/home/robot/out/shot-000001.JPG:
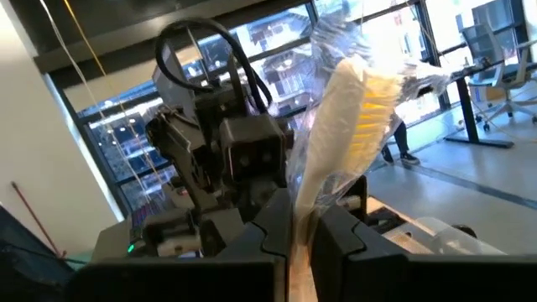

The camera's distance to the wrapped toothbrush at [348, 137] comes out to 0.07 metres.
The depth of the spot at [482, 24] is 2.87 metres.
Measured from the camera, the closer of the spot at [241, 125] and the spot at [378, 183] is the spot at [241, 125].
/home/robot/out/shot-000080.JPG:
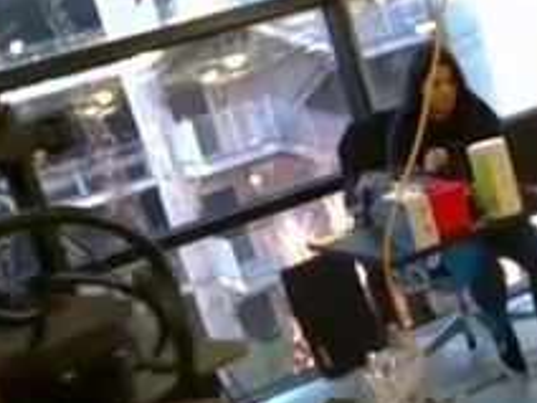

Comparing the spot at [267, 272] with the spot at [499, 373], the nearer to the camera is the spot at [499, 373].
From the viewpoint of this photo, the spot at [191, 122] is 3.71 metres away.
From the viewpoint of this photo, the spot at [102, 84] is 3.61 metres away.
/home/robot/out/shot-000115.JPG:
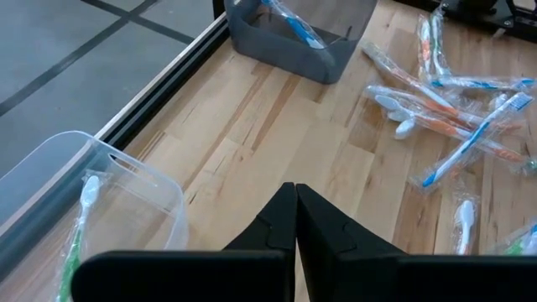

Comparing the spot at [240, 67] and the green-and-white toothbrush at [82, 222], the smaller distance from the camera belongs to the green-and-white toothbrush at [82, 222].
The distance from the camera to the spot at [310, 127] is 0.36 metres.
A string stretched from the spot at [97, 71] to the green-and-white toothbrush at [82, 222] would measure 1.67 metres.
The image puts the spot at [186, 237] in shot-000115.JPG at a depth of 0.28 metres.
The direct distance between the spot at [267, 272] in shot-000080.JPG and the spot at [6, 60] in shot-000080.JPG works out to 1.43 metres.
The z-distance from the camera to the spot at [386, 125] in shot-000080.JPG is 3.43 metres.
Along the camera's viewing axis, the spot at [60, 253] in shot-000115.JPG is 0.26 metres out.
